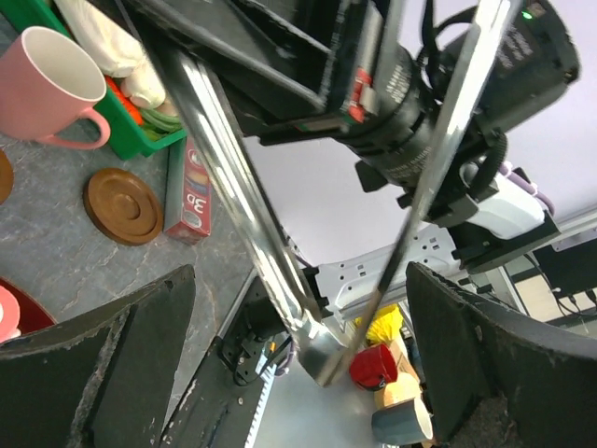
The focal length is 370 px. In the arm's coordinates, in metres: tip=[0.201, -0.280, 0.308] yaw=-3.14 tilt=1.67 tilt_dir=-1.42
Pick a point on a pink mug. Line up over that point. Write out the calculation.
Pink mug: pixel (42, 93)
Going straight down, the gripper lands at: (287, 279)
Error right in the image ~ -0.137 m
Error up in the image ~ 0.246 m
Image right, in the arm's axes = (cos(yaw), sin(yaw)) = (cos(-3.14), sin(-3.14)) = (-1.000, -0.002)
Image up, in the arm's axes = (-sin(yaw), cos(yaw)) = (0.002, -1.000)
Move = error right * image right + error up * image up = -0.137 * (-1.000, -0.002) + 0.246 * (0.002, -1.000) = (0.137, -0.246) m
Target = tip + move = (0.201, -0.280) + (0.137, -0.246) = (0.338, -0.526) m
Length of the move = sqrt(0.137**2 + (-0.246)**2) = 0.282 m
Already lined up (within 0.02 m)? 0.282 >= 0.02, so no
